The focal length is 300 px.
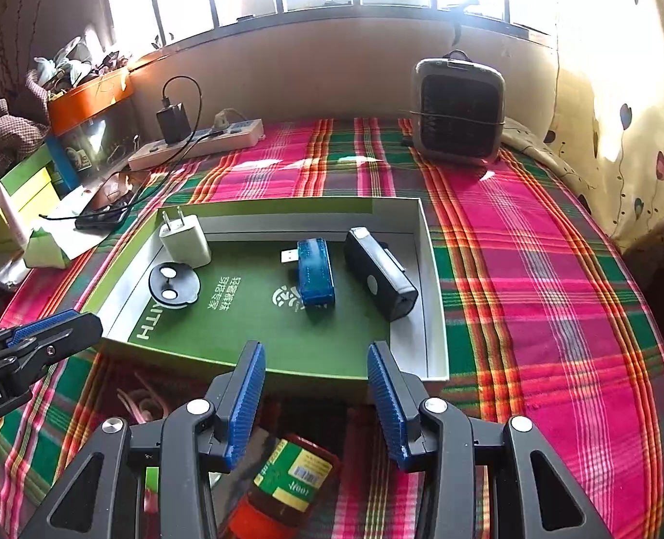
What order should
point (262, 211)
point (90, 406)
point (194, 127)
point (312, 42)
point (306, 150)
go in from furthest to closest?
point (194, 127)
point (312, 42)
point (306, 150)
point (262, 211)
point (90, 406)

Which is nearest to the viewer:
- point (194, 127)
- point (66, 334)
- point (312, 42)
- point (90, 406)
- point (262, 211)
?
point (66, 334)

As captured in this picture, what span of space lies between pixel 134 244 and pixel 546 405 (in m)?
0.333

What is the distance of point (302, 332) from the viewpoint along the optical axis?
0.184 meters

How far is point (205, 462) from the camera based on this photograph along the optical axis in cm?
6.1

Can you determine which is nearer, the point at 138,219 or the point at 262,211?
the point at 262,211

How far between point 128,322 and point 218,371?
11.7cm

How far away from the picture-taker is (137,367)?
0.547ft

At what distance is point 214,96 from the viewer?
20.07 inches

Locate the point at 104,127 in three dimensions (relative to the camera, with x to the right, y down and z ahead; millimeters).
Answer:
(-486, -313, 448)

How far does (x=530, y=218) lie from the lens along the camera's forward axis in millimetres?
259

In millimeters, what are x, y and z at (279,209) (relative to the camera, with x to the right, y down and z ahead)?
(-43, -50, 239)

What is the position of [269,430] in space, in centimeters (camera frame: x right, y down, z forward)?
(-3.3, 8.7, 14.1)

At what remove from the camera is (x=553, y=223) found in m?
0.252

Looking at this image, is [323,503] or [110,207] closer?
[323,503]

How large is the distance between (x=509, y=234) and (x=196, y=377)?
0.280 m

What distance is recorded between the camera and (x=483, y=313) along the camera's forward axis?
18.4 cm

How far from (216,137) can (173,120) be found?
0.305 feet

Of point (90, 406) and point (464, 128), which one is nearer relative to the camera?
point (90, 406)

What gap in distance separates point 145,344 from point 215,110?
536 mm

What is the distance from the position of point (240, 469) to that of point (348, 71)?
0.573 m

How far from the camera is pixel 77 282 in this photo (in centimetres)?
23.9

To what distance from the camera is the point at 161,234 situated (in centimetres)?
20.7
